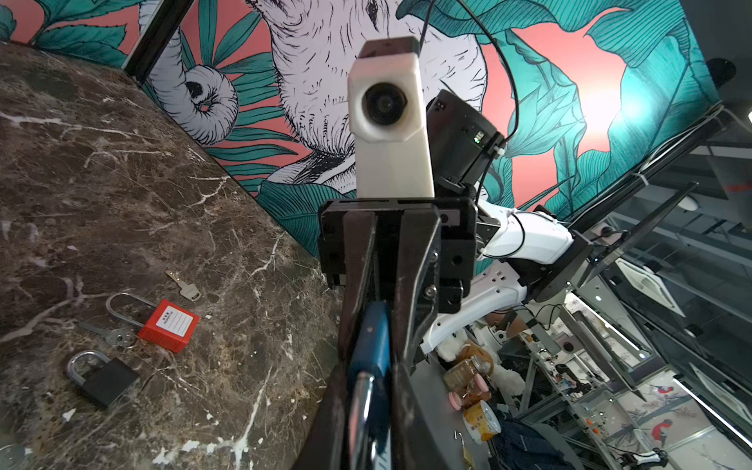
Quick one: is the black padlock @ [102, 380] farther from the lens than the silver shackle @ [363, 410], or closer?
Farther
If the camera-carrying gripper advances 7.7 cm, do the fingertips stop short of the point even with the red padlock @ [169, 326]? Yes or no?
Yes
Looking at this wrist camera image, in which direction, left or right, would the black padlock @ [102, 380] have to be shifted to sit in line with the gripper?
Right
